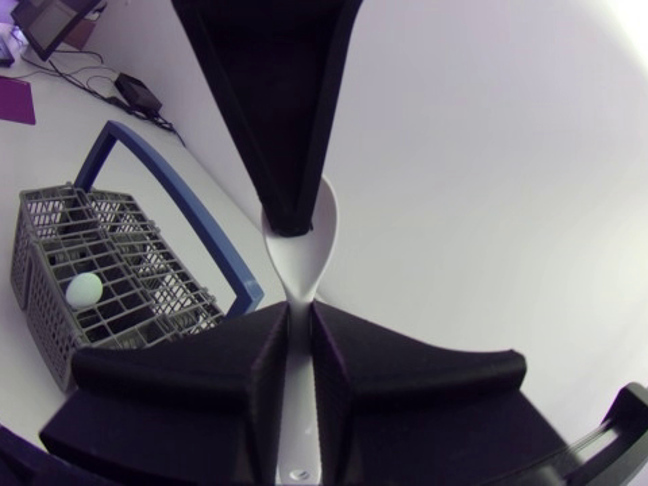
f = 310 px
What distance is the spoon at pixel (304, 257) from the camera at? I need it in inches. Roughly is fine.
It's 4 inches away.
How far does pixel (488, 319) lie from the point of view of this shot? I need it in inches. Roughly is fine.
26 inches, roughly.
the depth at pixel (377, 316)? I need it in inches. Roughly is fine.
About 30 inches.
What distance separates pixel (284, 150) from the camera? I need it in inches. Roughly is fine.
Roughly 4 inches.
Tell me how far into the scene pixel (138, 247) sits, measured from the camera. I need it in inches. Roughly is fine.
Estimated at 10 inches.
Out of pixel (278, 69) and pixel (539, 315), which is closer in?
Pixel (278, 69), by the look of it.
In this picture, how far from the camera is pixel (224, 207)? I need it in inches. Roughly is fine.
Looks like 31 inches.
I need the actual distance from the spoon at pixel (304, 257) to pixel (138, 247), not the on-screen one. I need it in inches. Roughly is fine.
About 9 inches apart.
